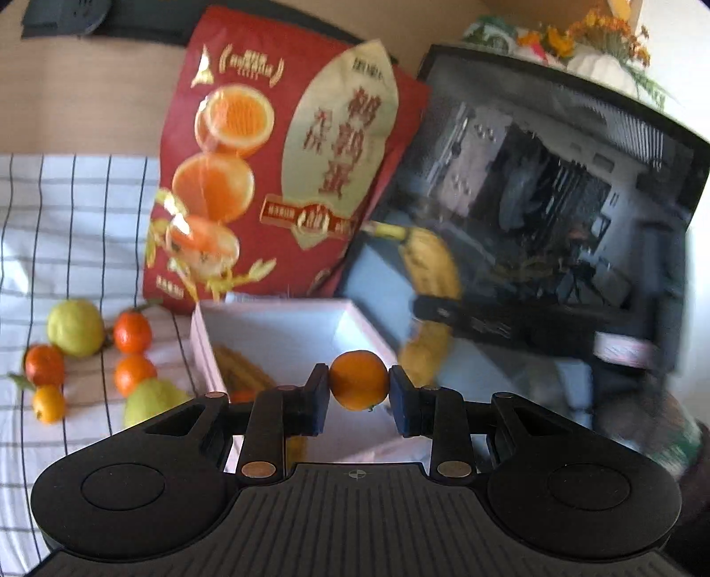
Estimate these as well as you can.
depth of the spot at (485, 155)
Measure in meters. A rough figure will do. Answer: 0.32 metres
Give me the range from the camera to the spot at (150, 223). Measure in meters. A rough figure will do. Answer: 0.31 metres
is the camera less than 0.7 metres away from the open pink box at (284, 324) Answer: yep
Range to the spot at (263, 97)? Measure in meters. A rough figure will do. Answer: 0.27 metres
From where this photo was taken, how far away is the spot at (210, 362)? Measure in meters. A rough figure will do. Answer: 0.27 metres
What depth does the camera see the spot at (439, 48) at? Measure in meters. A rough figure will do. Answer: 0.33 metres
